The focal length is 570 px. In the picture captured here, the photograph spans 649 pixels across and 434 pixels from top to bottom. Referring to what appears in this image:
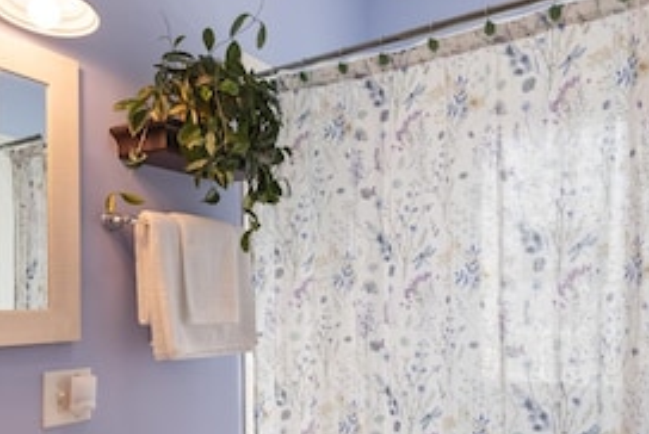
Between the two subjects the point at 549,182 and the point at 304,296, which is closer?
the point at 549,182

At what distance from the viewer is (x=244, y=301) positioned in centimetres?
161

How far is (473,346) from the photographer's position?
1.49 metres

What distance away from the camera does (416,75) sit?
1680mm

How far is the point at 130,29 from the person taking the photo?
1561mm

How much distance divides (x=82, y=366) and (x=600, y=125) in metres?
1.34

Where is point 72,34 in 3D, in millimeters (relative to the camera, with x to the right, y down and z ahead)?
(-545, -376, 1287)

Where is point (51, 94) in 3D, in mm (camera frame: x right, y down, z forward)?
(-618, -262, 1322)

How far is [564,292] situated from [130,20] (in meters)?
1.29

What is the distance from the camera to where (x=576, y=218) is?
1421 mm

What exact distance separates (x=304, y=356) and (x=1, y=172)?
0.97m

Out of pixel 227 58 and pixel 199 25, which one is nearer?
pixel 227 58

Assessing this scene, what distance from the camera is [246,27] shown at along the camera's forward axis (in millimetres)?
2000

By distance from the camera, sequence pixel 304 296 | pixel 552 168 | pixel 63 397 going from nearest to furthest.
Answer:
pixel 63 397
pixel 552 168
pixel 304 296

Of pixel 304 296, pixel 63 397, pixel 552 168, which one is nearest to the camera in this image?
pixel 63 397

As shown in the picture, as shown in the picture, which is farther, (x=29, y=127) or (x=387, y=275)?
(x=387, y=275)

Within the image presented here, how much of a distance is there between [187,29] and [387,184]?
0.74m

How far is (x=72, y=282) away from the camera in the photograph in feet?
4.21

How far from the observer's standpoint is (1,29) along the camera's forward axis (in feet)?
4.08

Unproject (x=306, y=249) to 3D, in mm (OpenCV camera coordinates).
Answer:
(-61, 114, 1772)

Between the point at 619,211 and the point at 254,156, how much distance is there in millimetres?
915

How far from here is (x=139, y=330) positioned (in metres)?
1.45

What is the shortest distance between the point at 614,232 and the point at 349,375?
0.79 m
